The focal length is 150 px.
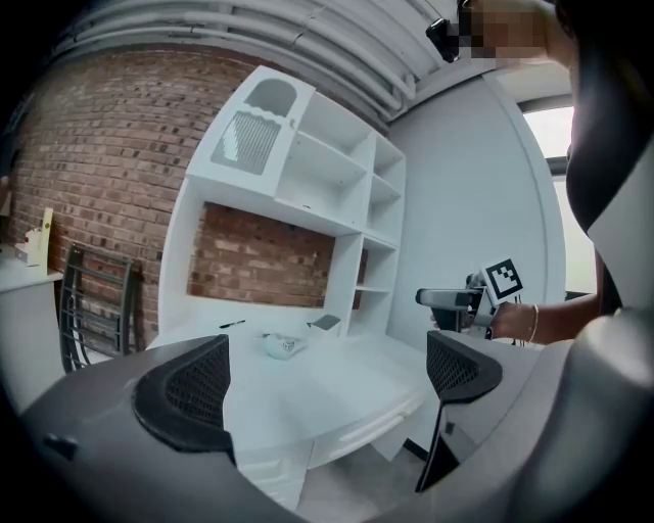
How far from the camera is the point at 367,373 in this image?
0.434 meters

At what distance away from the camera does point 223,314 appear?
1.962 feet

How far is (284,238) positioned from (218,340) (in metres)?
0.779

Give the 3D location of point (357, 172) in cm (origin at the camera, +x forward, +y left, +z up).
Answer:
(72.5, -13.3, 46.4)

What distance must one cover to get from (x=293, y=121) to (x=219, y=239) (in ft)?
2.038

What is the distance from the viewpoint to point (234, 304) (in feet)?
2.063

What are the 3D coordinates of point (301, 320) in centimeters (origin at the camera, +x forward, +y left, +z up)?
(79.1, 15.7, -31.2)

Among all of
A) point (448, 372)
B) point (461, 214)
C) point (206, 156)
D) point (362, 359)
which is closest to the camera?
point (448, 372)

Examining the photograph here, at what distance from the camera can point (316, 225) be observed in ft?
2.342

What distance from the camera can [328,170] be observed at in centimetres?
74.9

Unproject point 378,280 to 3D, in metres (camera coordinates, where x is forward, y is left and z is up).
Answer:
(0.897, -0.282, -0.109)

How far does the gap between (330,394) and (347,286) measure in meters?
0.456

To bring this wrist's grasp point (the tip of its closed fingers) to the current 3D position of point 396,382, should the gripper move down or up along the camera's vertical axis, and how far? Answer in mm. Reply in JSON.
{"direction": "down", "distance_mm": 327}

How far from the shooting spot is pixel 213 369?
0.233 ft

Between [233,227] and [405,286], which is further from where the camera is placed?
[405,286]

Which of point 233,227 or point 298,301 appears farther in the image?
point 298,301

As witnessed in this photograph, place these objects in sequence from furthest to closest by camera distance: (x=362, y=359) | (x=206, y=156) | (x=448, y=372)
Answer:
(x=362, y=359) → (x=206, y=156) → (x=448, y=372)

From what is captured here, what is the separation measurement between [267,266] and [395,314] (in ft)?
2.511

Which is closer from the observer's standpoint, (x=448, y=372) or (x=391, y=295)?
(x=448, y=372)

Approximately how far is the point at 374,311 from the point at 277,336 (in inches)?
23.69

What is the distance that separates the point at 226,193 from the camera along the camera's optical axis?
1.526 feet

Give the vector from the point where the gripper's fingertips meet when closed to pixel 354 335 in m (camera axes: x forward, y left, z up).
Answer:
(0.617, -0.106, -0.315)

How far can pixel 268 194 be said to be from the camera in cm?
46.1

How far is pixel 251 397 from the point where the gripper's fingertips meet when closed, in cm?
33.8

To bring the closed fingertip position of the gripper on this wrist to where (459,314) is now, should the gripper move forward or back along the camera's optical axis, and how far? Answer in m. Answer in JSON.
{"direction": "forward", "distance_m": 0.088}

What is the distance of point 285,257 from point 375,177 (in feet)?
2.126

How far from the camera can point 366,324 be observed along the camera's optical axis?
2.948ft
